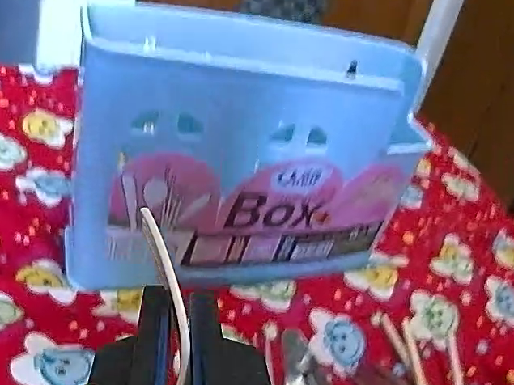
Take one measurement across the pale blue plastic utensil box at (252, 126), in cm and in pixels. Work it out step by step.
Real size ≈ 14.2 cm
Edge pixels: (242, 283), (260, 17)
Apparent size = sqrt((260 - 242)^2 + (283 - 17)^2) = 267 px
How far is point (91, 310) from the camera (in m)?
0.244
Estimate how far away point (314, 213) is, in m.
0.252
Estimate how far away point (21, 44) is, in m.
1.341
